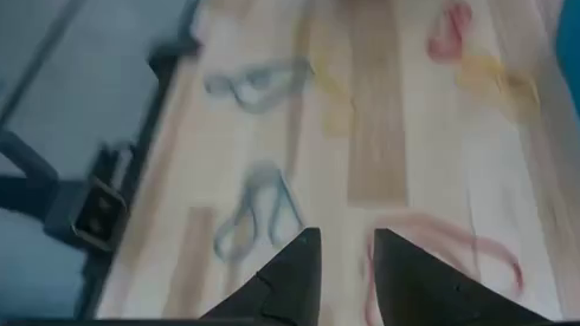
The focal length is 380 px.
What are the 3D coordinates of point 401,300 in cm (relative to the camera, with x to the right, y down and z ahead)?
(2.4, 2.9, 8.0)

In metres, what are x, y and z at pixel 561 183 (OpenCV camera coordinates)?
(0.195, 0.015, 0.263)

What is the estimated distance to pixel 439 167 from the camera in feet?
0.961

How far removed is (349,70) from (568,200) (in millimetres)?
212

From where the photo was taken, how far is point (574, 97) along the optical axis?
0.283 m

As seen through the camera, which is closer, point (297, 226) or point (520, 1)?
point (297, 226)

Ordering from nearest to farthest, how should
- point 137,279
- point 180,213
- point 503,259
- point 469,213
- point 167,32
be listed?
point 503,259, point 469,213, point 137,279, point 180,213, point 167,32

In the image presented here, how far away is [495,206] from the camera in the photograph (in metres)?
0.266

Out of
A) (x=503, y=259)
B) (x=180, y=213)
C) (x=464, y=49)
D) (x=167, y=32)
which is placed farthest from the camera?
(x=167, y=32)

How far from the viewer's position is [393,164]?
30.3 cm

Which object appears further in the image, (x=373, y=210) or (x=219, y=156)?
(x=219, y=156)

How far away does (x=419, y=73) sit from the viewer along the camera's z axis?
34.8cm

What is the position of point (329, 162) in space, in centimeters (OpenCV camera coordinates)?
(3.3, 0.0, 31.8)

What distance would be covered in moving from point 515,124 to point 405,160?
0.304 feet

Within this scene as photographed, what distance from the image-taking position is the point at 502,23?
0.359 metres

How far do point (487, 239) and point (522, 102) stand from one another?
0.128 meters

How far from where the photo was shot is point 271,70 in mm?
393

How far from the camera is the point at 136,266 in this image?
307 mm

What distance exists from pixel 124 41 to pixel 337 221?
358 mm

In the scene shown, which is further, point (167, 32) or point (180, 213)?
point (167, 32)

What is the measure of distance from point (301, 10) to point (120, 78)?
216 millimetres

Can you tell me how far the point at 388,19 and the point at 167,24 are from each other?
10.37 inches

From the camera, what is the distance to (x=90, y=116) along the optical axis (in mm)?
418
